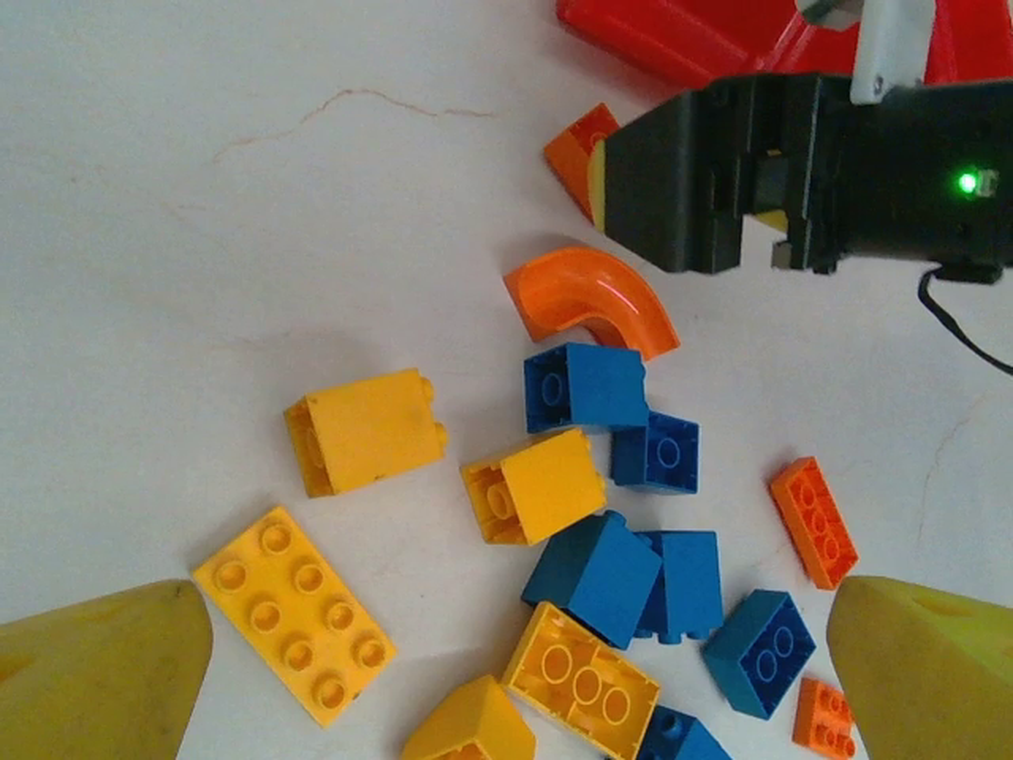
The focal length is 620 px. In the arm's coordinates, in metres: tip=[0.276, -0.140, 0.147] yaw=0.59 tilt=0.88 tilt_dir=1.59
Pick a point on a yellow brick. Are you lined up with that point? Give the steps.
Yellow brick: pixel (273, 585)
Where the gripper would land if lowered vertically: (307, 578)
Gap right in the picture ≈ -0.010 m
Gap up in the picture ≈ -0.002 m
Picture right, in the arm's axes = (cos(yaw), sin(yaw)) = (cos(0.59), sin(0.59)) = (0.831, 0.556)
Picture up, in the arm's axes = (-sin(yaw), cos(yaw)) = (-0.556, 0.831)
Move = gap right × picture right + gap up × picture up = -0.010 × (0.831, 0.556) + (-0.002) × (-0.556, 0.831) = (-0.007, -0.007) m
Target = tip + move = (0.276, -0.140) + (-0.007, -0.007) = (0.269, -0.147) m
Length of the move = √((-0.007)² + (-0.007)²) = 0.010 m
Lined up (within 0.02 m)? 0.010 < 0.02, so yes
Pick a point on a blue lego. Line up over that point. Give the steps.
Blue lego: pixel (762, 648)
Where the gripper would land if lowered vertically: (307, 578)
Gap right in the picture ≈ 0.204 m
Gap up in the picture ≈ -0.038 m
Picture right, in the arm's axes = (cos(yaw), sin(yaw)) = (cos(0.59), sin(0.59)) = (0.831, 0.556)
Picture up, in the arm's axes = (-sin(yaw), cos(yaw)) = (-0.556, 0.831)
Move = gap right × picture right + gap up × picture up = 0.204 × (0.831, 0.556) + (-0.038) × (-0.556, 0.831) = (0.191, 0.082) m
Target = tip + move = (0.276, -0.140) + (0.191, 0.082) = (0.467, -0.058) m
Length of the move = √(0.191² + 0.082²) = 0.208 m
Lined up before the move (within 0.02 m)? 0.208 ≥ 0.02, so no
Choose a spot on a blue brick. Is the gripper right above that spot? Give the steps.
Blue brick: pixel (595, 570)
Where the gripper would land if lowered vertically: (307, 578)
Gap right in the picture ≈ 0.099 m
Gap up in the picture ≈ 0.000 m
Picture right, in the arm's axes = (cos(yaw), sin(yaw)) = (cos(0.59), sin(0.59)) = (0.831, 0.556)
Picture up, in the arm's axes = (-sin(yaw), cos(yaw)) = (-0.556, 0.831)
Move = gap right × picture right + gap up × picture up = 0.099 × (0.831, 0.556) + 0.000 × (-0.556, 0.831) = (0.082, 0.055) m
Target = tip + move = (0.276, -0.140) + (0.082, 0.055) = (0.358, -0.085) m
Length of the move = √(0.082² + 0.055²) = 0.099 m
Lined up (within 0.02 m)? 0.099 ≥ 0.02, so no
